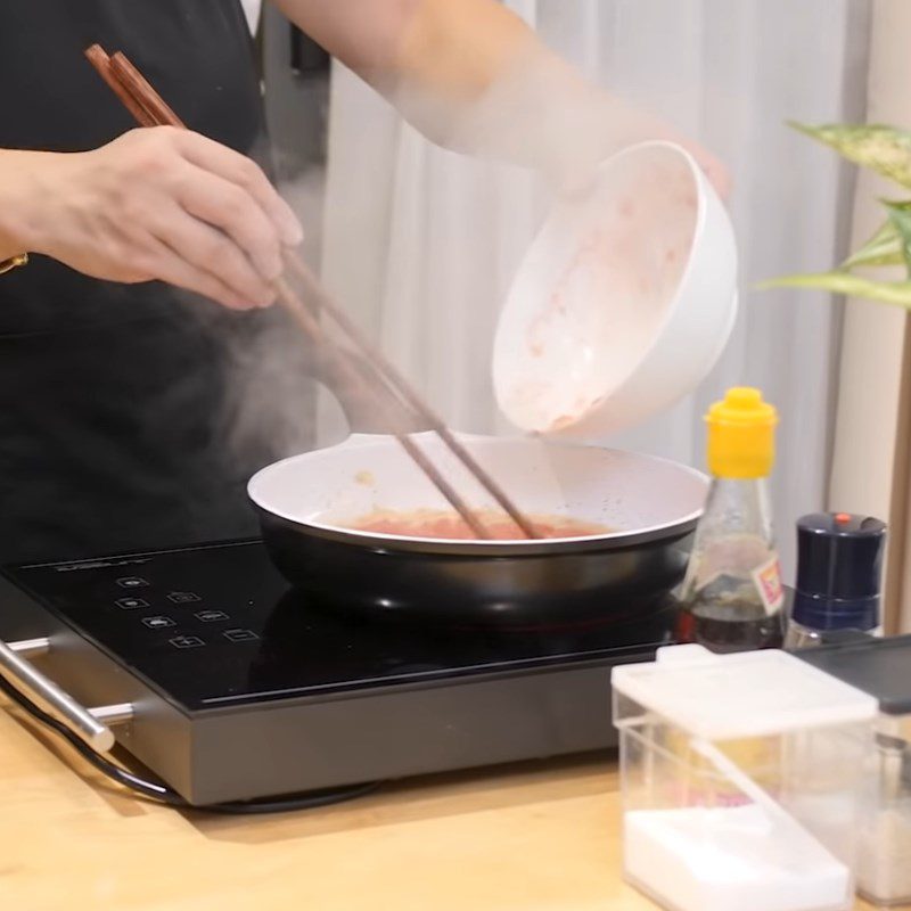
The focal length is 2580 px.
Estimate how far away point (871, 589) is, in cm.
132.8
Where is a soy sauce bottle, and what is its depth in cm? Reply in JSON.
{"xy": [735, 536], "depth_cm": 131.4}
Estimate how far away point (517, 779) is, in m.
1.36
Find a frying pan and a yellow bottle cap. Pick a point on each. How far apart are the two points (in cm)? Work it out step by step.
Frying pan: pixel (481, 567), depth ≈ 136.5 cm
Yellow bottle cap: pixel (741, 435), depth ≈ 127.2 cm
Gap in the image plane ≈ 14.5 cm
Depth gap = 136.5 - 127.2 = 9.3 cm
Total distance = √(gap in the image plane² + depth gap²) = √(14.5² + 9.3²) = 17.2 cm
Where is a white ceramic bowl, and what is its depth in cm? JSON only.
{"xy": [618, 300], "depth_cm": 161.2}
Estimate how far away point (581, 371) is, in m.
1.59
